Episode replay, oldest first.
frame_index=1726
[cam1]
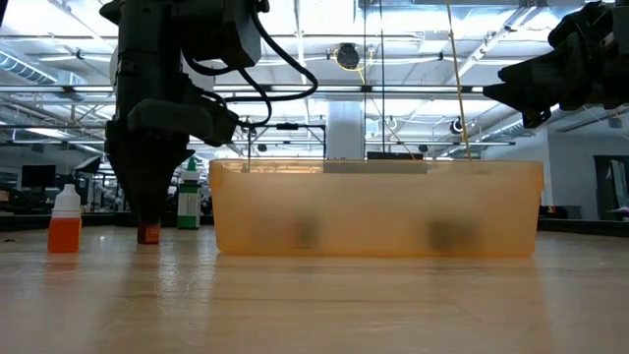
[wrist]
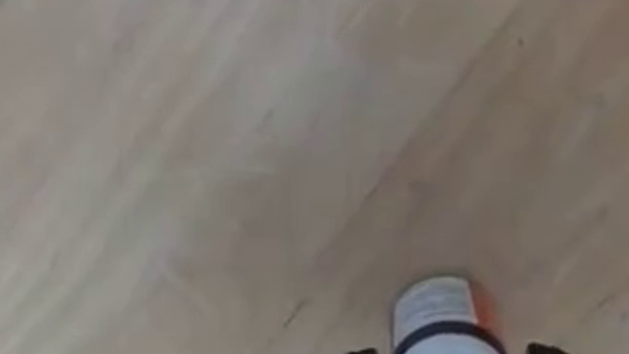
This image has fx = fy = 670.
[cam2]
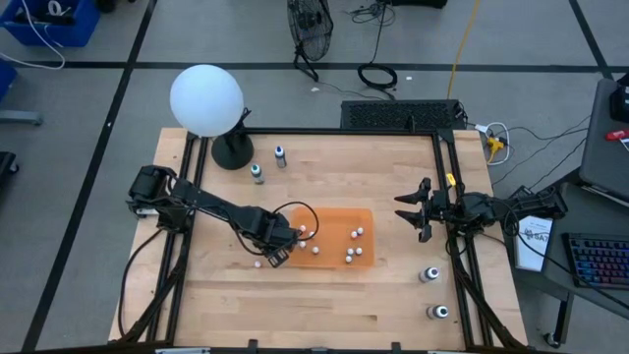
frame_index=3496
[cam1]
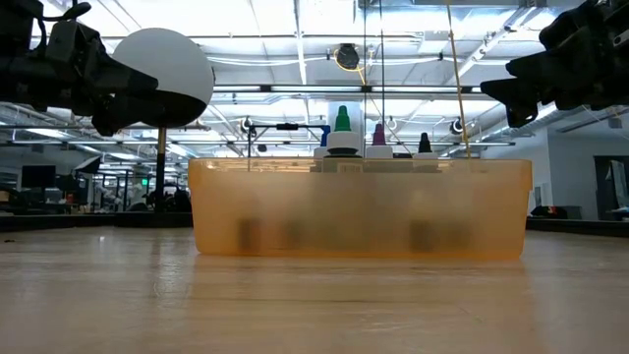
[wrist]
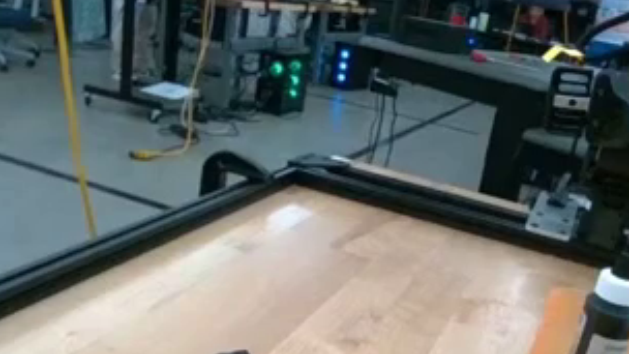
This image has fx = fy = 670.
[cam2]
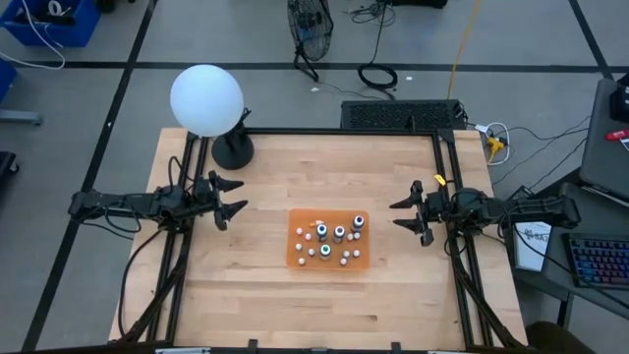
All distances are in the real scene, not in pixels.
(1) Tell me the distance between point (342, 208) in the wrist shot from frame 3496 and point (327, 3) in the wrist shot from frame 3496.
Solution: 382 cm
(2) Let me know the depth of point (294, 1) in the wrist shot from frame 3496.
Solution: 423 cm
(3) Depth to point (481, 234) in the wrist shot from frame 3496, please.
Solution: 73 cm
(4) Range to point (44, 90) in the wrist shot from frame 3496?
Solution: 453 cm
